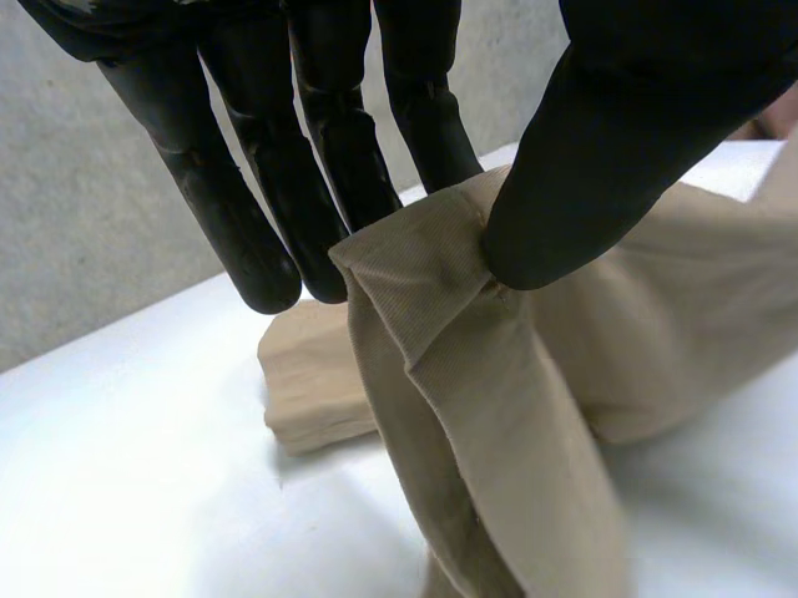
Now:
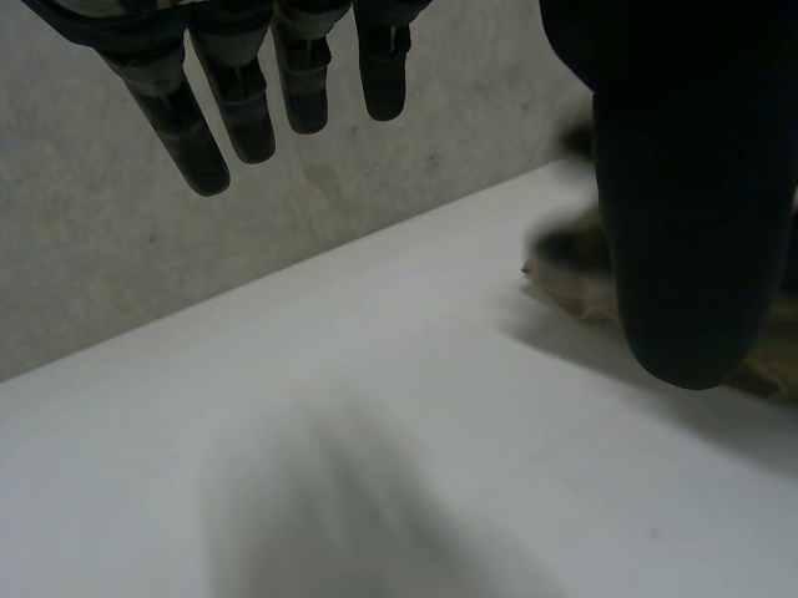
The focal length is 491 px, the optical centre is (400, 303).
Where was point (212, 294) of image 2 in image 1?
[142, 306]
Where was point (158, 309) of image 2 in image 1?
[92, 323]
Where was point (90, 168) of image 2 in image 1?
[16, 200]
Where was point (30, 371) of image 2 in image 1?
out of view
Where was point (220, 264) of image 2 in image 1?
[148, 279]
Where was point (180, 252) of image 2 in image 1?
[109, 270]
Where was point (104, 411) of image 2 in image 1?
[58, 424]
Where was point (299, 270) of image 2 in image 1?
[222, 282]
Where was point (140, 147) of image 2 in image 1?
[64, 178]
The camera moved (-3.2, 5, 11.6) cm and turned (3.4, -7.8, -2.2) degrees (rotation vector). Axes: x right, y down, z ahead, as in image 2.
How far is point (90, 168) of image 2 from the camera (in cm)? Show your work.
Same point in image 1: (16, 200)
Lens distortion: small
With the camera's turn undone = (16, 200) rotated by (-3.4, 7.8, 2.2) degrees = (120, 226)
Parallax in y = 226 - 168 = 58 px
Pixels from centre = 226 - 303 = -77 px
Depth = (focal length * move down - pixels from centre * move ahead) / parallax = (491 * 5 - (-77) * 11.6) / 58 = (2455 - (-893.2)) / 58 = 3348.2 / 58 = 57.7 cm
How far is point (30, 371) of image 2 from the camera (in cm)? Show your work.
Same point in image 1: out of view, so can't triangulate
Depth: about 58.6 cm
